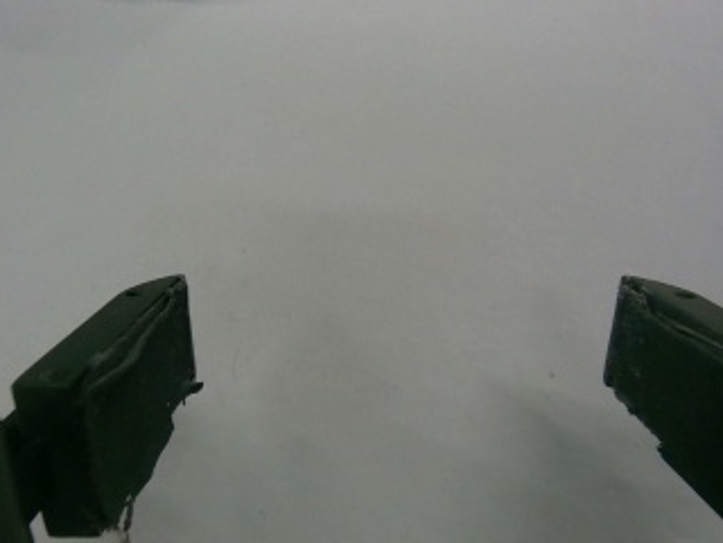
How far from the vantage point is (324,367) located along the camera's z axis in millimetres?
132

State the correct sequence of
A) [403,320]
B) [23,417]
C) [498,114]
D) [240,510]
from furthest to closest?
[498,114] > [403,320] > [240,510] > [23,417]

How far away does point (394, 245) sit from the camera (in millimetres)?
156

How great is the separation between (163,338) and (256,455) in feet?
0.17

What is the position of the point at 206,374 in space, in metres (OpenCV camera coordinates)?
(-0.041, 0.027, 0.130)

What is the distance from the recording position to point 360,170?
0.575ft

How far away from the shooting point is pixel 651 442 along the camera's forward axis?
0.12 metres

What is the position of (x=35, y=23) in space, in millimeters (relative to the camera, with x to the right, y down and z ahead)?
(-158, -120, 235)

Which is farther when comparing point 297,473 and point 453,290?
point 453,290

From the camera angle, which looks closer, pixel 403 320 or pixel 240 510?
pixel 240 510

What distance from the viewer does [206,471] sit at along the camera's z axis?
11.6 cm

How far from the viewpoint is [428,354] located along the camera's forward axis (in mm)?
134

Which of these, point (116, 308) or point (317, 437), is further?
point (317, 437)

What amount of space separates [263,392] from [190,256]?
0.170 ft

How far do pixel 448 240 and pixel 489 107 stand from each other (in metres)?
0.07

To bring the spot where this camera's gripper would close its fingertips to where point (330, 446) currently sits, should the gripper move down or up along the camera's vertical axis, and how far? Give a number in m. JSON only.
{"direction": "down", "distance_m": 0.036}

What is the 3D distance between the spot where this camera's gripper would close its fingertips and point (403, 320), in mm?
29

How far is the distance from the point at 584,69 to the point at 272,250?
6.26 inches

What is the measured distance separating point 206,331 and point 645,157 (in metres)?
0.16

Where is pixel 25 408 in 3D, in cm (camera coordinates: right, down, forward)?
(-4.1, 1.7, 6.0)

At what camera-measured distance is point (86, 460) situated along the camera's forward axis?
6.2 cm

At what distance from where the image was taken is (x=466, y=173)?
17.4 cm

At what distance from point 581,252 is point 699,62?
5.19 inches

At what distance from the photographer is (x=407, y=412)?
0.410ft

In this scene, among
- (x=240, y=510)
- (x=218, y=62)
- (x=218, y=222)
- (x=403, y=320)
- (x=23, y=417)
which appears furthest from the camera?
(x=218, y=62)

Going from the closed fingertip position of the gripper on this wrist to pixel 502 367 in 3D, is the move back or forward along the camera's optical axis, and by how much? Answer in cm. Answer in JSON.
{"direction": "forward", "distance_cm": 2.0}

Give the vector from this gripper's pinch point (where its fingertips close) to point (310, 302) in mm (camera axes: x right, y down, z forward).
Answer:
(-22, 2, 31)
